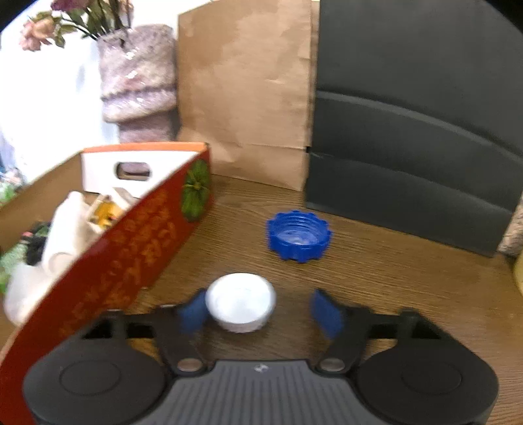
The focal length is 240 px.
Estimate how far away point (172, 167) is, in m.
0.24
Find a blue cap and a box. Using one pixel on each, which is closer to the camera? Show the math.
Blue cap: at (296, 235), depth ≈ 20.5 cm
Box: at (131, 254), depth ≈ 14.1 cm
Compare the depths: 14.1 < 20.5
Closer: box
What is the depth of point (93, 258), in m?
0.11
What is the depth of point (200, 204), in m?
0.23
